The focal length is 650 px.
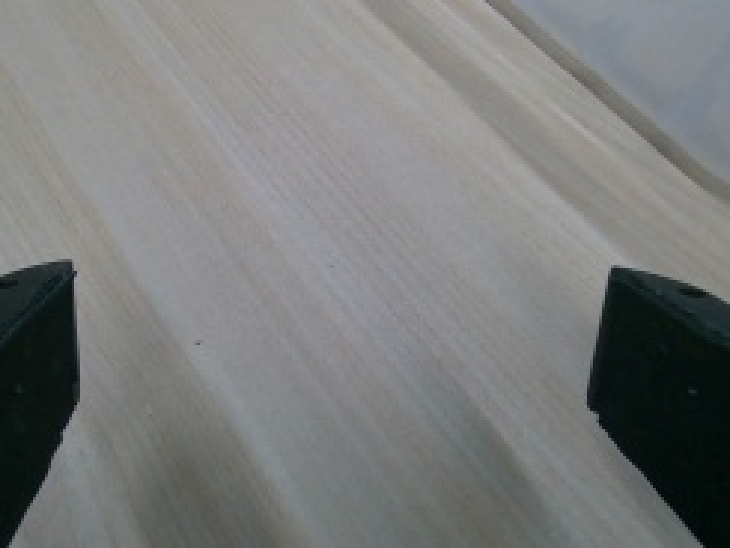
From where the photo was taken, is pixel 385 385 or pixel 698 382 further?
pixel 385 385

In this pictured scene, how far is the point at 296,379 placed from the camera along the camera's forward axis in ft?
0.411

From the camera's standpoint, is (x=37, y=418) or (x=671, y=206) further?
(x=671, y=206)

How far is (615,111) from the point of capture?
0.168 metres

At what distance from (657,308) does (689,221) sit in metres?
0.076

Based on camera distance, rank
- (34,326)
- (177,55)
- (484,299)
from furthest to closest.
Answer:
(177,55) > (484,299) > (34,326)

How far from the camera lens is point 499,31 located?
178 millimetres

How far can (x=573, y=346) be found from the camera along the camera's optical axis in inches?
5.36

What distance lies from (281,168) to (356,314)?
40mm

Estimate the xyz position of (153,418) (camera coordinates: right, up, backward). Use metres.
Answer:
(-0.040, -0.027, -0.118)

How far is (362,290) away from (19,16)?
4.82 inches

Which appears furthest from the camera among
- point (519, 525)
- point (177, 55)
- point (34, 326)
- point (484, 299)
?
point (177, 55)

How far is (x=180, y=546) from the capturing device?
0.357 ft

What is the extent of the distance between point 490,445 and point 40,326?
0.083m

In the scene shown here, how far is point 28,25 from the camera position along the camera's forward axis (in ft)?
0.531

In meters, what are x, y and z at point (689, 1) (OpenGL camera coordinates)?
(0.063, 0.054, -0.135)

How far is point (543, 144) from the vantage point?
0.161 m

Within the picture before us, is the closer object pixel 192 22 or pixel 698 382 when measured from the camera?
pixel 698 382

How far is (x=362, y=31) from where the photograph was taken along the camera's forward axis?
0.568 feet

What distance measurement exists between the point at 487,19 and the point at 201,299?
111 millimetres

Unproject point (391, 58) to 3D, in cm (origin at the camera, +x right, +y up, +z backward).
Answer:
(0.7, 5.6, -16.9)

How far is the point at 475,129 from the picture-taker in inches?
6.32

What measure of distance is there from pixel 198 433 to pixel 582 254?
8.9cm
